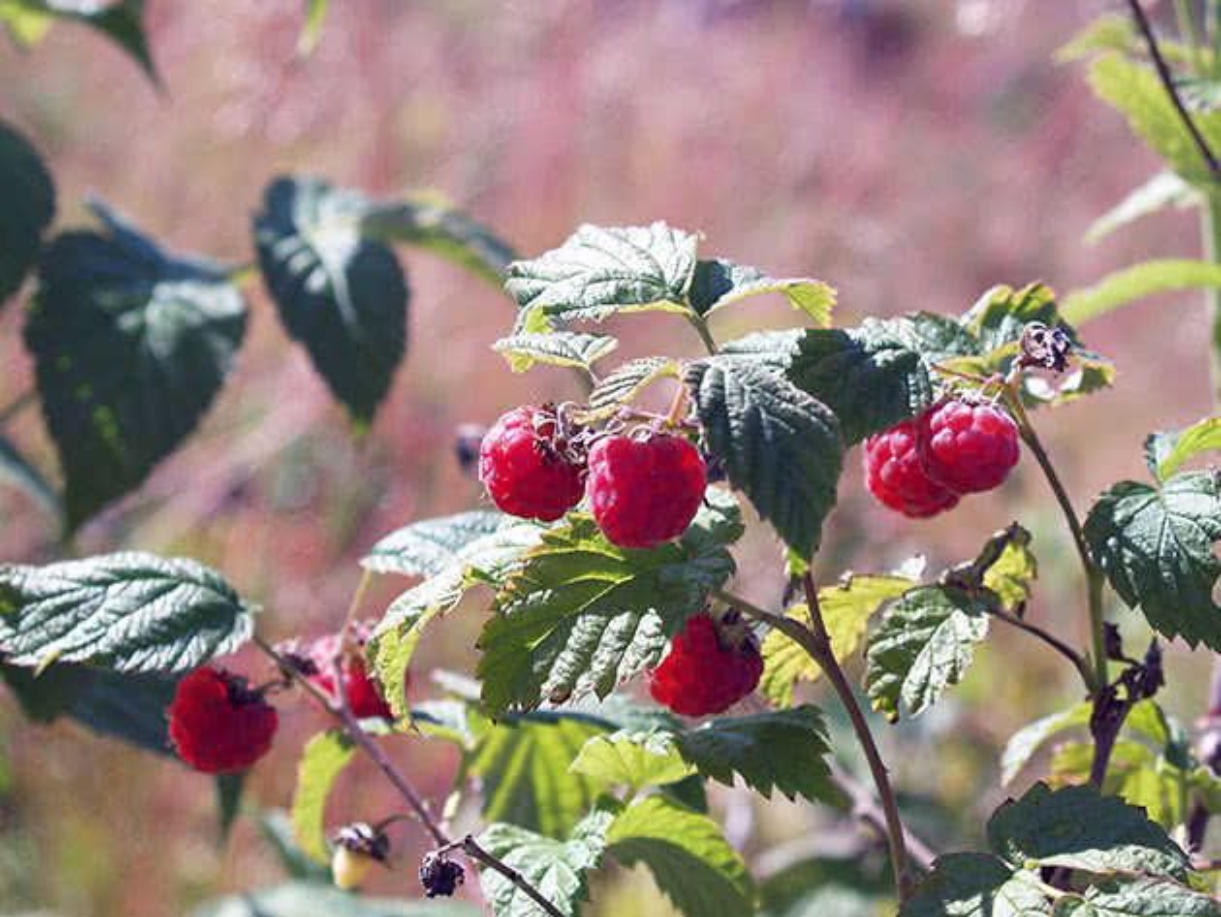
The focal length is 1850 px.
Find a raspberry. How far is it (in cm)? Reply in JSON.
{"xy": [644, 489], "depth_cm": 24.5}
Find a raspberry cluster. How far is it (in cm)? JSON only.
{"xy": [940, 456], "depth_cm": 27.0}
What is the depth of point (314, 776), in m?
0.340
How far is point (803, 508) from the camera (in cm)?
24.2
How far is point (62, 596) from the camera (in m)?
0.304
